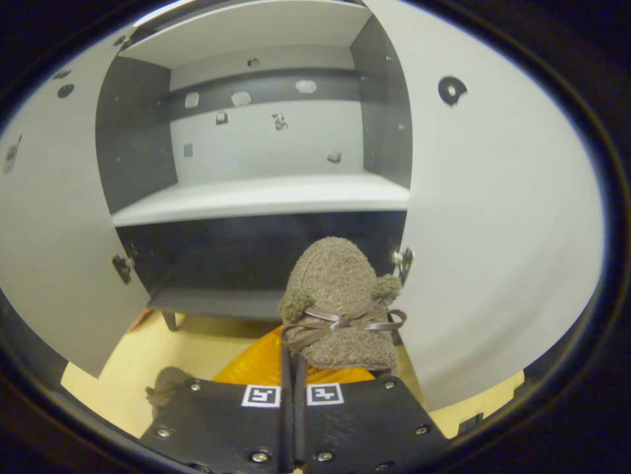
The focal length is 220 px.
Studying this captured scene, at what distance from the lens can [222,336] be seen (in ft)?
1.221

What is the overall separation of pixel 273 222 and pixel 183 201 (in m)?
0.242

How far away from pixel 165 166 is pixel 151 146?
0.079 m

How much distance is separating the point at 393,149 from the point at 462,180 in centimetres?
19.4

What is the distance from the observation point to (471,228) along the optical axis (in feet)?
0.515

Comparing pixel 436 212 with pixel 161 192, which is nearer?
pixel 436 212

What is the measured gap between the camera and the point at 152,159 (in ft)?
1.151

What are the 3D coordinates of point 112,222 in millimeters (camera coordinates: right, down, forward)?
(-336, -32, 232)

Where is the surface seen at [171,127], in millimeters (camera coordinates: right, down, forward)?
(-365, -336, 392)

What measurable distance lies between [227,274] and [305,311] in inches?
12.79

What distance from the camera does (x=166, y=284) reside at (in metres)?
0.352

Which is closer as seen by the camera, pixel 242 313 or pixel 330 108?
pixel 242 313

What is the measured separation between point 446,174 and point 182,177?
23.13 inches

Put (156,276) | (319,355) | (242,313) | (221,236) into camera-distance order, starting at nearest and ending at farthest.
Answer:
(319,355) < (242,313) < (156,276) < (221,236)

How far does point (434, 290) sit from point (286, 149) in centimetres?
45.7

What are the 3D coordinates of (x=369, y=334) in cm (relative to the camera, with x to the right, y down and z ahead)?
(3.3, 6.3, 10.8)

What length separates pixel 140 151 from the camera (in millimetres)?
302

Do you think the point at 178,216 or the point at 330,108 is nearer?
the point at 178,216

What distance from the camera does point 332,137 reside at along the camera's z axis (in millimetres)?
469

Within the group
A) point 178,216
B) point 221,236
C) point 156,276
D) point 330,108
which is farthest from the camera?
point 221,236

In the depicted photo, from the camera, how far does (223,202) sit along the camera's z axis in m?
0.268

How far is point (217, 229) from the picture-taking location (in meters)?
0.503

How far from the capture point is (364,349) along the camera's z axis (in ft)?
0.326
